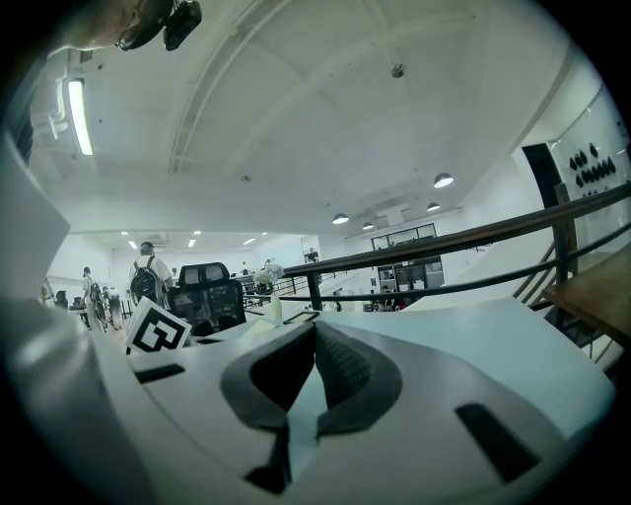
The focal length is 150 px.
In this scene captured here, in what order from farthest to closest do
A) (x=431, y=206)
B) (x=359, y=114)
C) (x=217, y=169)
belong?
(x=431, y=206) → (x=217, y=169) → (x=359, y=114)

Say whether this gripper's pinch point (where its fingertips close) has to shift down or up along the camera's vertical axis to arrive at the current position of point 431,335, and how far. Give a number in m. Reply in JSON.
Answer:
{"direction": "down", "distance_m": 0.178}

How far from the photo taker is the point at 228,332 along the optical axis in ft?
1.996

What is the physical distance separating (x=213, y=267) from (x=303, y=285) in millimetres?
3873

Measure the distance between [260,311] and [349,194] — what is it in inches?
161.66

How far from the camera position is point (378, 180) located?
388.8cm

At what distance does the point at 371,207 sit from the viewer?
5289 millimetres

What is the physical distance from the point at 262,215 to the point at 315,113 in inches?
94.23

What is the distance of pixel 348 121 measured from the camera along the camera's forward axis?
2.177m

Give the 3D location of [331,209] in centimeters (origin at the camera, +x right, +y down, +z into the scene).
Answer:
(51.9, -140.9, 494.5)

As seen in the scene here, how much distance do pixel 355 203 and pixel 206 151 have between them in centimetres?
446.0

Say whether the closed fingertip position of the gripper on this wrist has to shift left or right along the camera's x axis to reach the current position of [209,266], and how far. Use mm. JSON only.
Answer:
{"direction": "left", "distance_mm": 745}

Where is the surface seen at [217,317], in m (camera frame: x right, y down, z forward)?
(-0.637, 0.425, 0.811)

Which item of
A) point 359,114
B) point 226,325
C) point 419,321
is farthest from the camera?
point 359,114

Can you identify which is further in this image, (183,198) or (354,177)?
(354,177)

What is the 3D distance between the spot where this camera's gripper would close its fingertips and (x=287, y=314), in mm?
758

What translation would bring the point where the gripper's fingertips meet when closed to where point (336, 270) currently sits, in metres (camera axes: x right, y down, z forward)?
(0.119, 0.057, 0.712)

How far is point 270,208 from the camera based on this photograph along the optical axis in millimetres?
3518

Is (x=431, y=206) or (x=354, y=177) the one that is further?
(x=431, y=206)

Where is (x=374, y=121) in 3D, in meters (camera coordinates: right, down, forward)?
(1.074, -2.409, 2.160)

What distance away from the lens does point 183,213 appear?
2246 millimetres

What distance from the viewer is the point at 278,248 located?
5.918 m

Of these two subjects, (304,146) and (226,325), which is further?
(304,146)

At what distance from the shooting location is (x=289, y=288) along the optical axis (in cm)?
442.4

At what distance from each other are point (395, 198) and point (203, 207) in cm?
567.7

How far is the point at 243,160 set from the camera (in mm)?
2568

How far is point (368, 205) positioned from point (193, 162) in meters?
5.210
